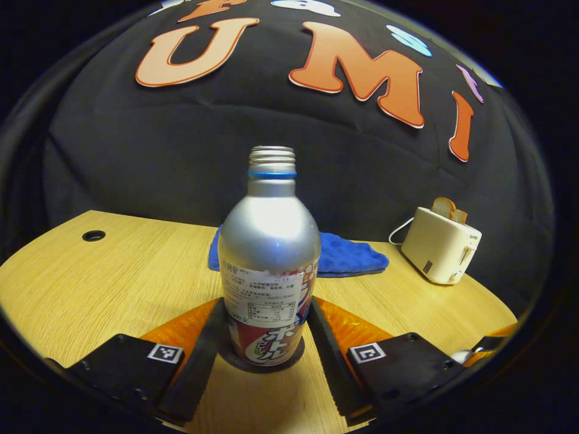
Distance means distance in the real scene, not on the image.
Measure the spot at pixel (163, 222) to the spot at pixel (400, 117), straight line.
70.3 centimetres
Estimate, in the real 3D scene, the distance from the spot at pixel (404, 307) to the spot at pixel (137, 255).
49.9 centimetres
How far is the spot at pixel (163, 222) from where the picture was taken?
42.4 centimetres
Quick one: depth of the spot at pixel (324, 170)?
44.1 centimetres
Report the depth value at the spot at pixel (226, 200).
43.7 centimetres
